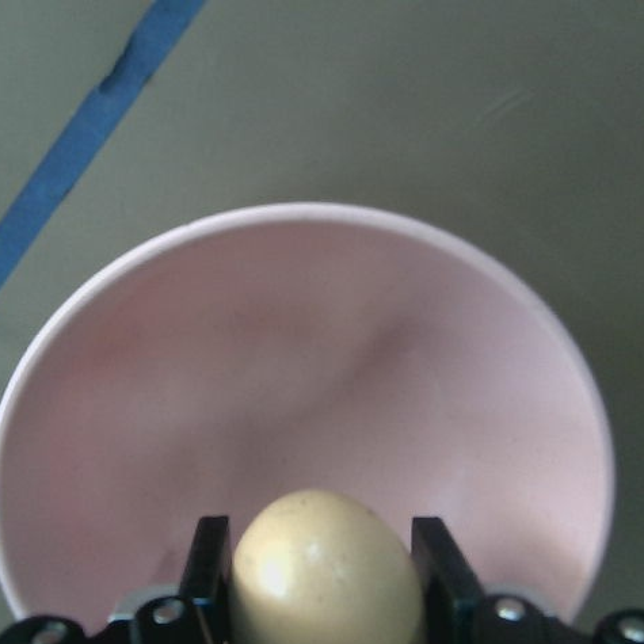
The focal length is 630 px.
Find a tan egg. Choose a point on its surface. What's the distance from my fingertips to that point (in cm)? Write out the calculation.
Where the fingertips would meet: at (319, 552), depth: about 16.0 cm
Tan egg: at (323, 572), depth: about 13.0 cm
Ahead = object depth - fingertip depth = 13.0 - 16.0 = -3.0 cm
Right of the fingertips: about -0.1 cm
Down from the fingertips: about -0.7 cm
Total distance = sqrt(ahead^2 + right^2 + down^2) = sqrt((-3.0)^2 + (-0.1)^2 + (-0.7)^2) = 3.1 cm
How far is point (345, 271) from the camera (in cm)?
15.2
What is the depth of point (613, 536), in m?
0.199
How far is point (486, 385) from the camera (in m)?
0.154
